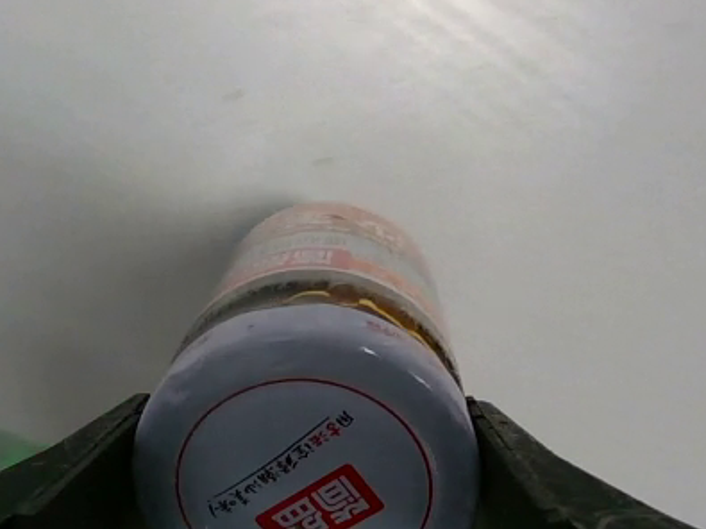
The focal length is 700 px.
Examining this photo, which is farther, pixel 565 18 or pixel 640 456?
pixel 640 456

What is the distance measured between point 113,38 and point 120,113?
0.021 meters

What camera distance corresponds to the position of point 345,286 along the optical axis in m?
0.128

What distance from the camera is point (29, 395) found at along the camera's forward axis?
0.229 m

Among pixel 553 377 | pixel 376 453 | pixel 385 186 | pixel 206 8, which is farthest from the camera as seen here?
pixel 553 377

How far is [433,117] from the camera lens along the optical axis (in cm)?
22.9

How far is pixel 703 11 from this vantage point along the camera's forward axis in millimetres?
235

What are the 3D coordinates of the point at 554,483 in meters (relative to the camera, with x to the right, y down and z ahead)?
(0.027, 0.030, 0.093)

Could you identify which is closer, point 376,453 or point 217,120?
point 376,453

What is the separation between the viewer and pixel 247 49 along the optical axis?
215mm

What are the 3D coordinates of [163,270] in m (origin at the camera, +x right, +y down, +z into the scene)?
(-0.061, 0.002, 0.227)

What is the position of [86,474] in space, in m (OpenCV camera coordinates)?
(-0.039, 0.031, 0.099)

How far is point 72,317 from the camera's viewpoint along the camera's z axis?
0.741 feet

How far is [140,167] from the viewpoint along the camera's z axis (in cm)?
21.8

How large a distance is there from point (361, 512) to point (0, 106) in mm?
165

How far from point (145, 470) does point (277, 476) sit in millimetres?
23

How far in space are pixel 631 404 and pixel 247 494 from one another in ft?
0.636

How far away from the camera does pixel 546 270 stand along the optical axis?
0.248 m

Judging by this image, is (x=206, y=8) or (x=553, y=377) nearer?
(x=206, y=8)

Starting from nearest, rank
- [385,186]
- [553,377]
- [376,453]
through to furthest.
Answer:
1. [376,453]
2. [385,186]
3. [553,377]

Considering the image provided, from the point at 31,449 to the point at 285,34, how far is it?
16.2 cm

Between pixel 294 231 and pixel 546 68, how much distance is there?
0.112 meters

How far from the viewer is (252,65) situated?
0.217 m
